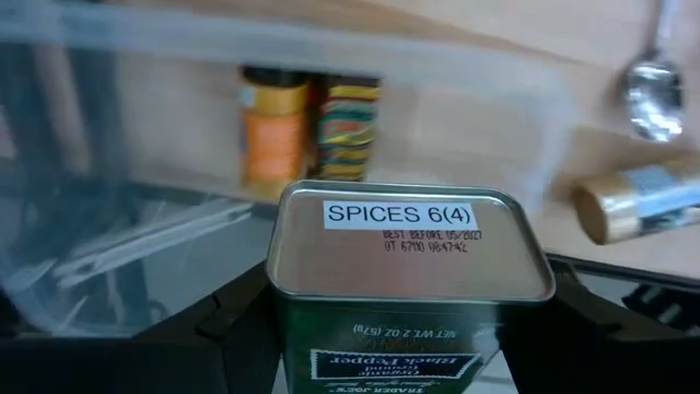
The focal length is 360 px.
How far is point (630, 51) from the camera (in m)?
0.259
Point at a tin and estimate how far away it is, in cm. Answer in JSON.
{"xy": [409, 268], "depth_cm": 7.3}
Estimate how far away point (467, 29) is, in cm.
25.0
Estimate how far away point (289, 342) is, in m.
0.081
